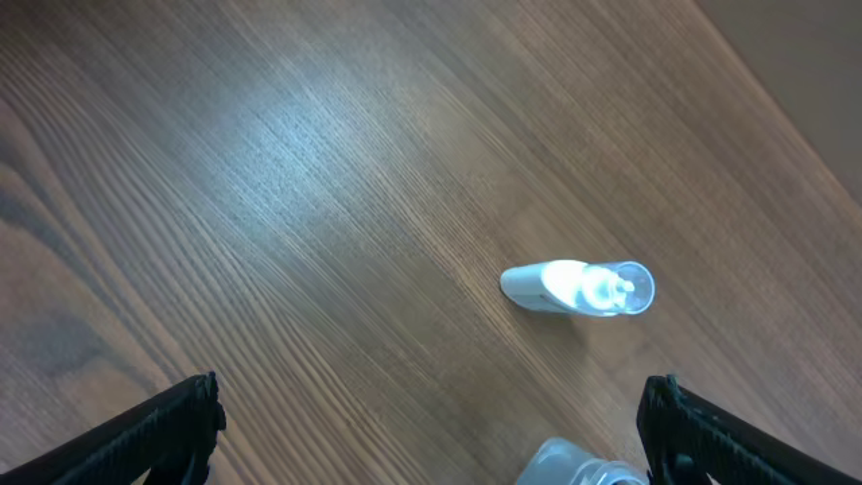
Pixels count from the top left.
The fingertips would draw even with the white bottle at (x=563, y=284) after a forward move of 17.2 cm.
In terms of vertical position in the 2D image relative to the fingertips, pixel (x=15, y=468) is further down.
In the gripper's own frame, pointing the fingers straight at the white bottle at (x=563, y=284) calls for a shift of 8.5 cm right and 7.6 cm down.
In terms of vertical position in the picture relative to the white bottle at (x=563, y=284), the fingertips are further down.
